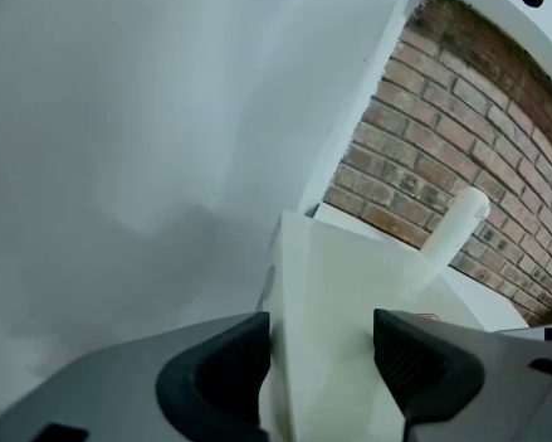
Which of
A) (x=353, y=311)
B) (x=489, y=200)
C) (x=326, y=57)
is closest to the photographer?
(x=353, y=311)

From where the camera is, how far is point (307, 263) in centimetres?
11.8

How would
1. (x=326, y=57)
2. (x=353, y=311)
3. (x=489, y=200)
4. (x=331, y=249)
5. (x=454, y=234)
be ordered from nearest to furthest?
(x=353, y=311) < (x=331, y=249) < (x=326, y=57) < (x=454, y=234) < (x=489, y=200)

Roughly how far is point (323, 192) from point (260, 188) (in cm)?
20.5

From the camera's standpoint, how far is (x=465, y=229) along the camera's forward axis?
245 millimetres

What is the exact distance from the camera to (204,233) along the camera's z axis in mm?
393

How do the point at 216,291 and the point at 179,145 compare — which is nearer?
the point at 179,145

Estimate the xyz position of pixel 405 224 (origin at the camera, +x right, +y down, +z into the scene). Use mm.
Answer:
(360, 11, 452)

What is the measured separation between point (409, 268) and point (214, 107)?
31.5 cm

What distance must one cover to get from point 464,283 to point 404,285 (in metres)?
0.53

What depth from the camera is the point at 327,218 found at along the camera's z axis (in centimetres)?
43.8

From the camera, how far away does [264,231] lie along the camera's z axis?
0.37m

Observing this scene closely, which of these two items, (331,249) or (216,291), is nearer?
(331,249)

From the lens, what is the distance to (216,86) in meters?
0.23

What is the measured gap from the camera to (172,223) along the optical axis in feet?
1.00

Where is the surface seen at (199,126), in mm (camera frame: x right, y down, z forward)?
(-112, -130, 254)

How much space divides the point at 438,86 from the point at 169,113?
0.58 m

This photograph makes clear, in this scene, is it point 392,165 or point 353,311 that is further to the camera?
point 392,165

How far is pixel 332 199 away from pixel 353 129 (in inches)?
7.76

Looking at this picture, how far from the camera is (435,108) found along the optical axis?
32.9 centimetres

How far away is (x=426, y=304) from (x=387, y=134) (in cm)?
43.8

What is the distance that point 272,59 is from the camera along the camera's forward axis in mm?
264

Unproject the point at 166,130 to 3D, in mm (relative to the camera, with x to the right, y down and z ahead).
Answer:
(-136, -107, 214)
